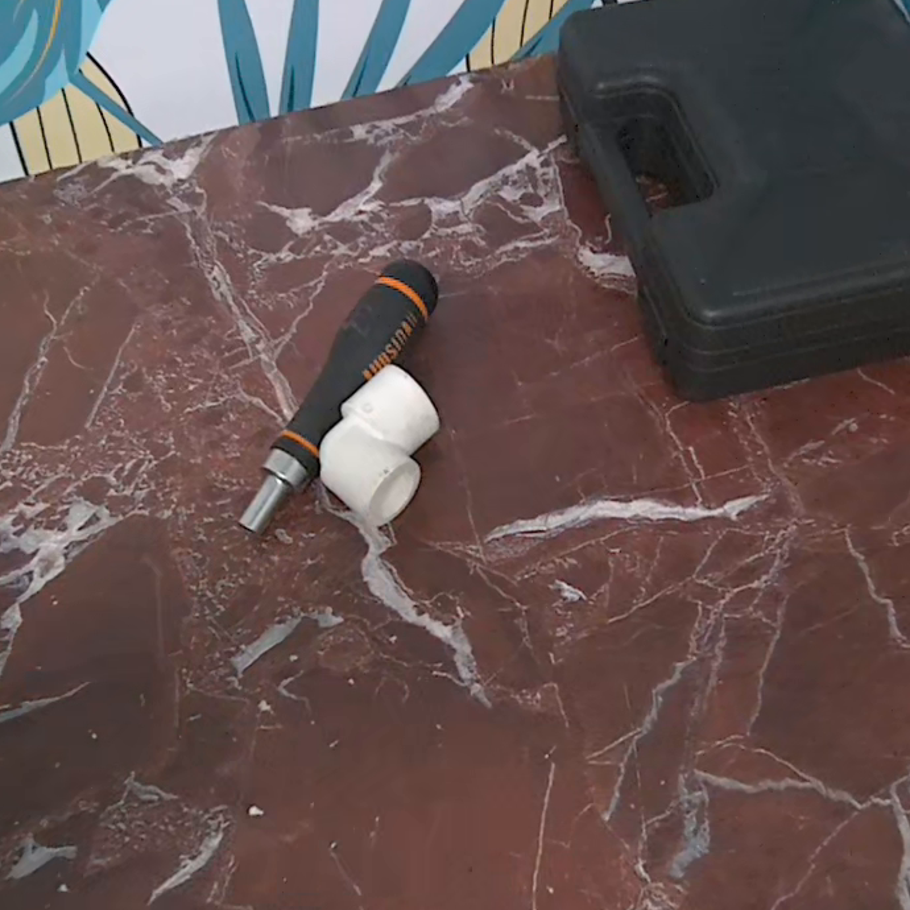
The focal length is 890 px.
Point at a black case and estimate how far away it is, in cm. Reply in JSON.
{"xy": [842, 235], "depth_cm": 40.6}
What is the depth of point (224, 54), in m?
0.565
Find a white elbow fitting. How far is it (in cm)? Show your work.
Location: (367, 472)
Opposite edges: (346, 505), (416, 384)
Apparent span = sqrt((416 - 346)^2 + (505 - 384)^2) = 140 px
Actual span: about 6.1 cm
Depth = focal length * actual span / apparent span = 890 * 6.1 / 140 = 38.8 cm
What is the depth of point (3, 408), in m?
0.465
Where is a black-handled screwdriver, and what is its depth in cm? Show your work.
Location: (393, 307)
Opposite edges: (239, 522), (424, 265)
Apparent span = sqrt((424 - 239)^2 + (522 - 265)^2) = 317 px
Actual span: about 15.1 cm
Depth = focal length * actual span / apparent span = 890 * 15.1 / 317 = 42.4 cm
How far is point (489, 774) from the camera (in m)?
0.357
